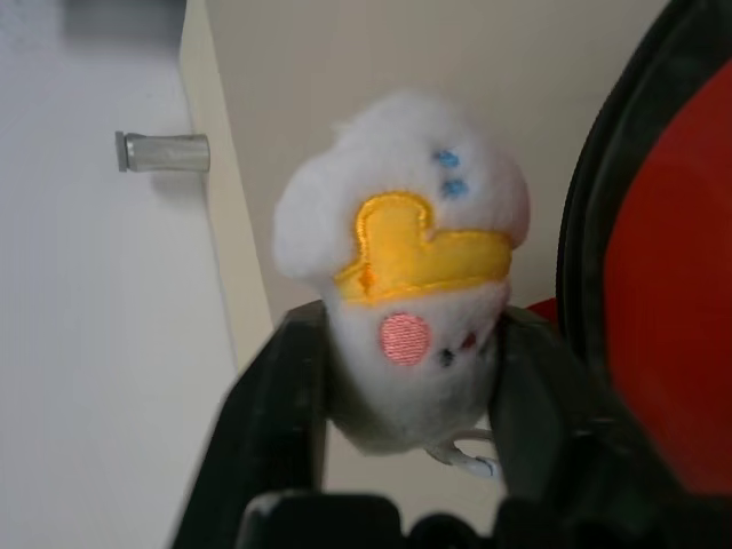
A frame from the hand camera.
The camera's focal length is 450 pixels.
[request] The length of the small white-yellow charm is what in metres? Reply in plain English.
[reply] 0.066 m.
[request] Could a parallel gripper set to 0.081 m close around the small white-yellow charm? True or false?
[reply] true
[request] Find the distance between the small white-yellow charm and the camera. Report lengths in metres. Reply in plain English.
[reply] Its depth is about 0.075 m.
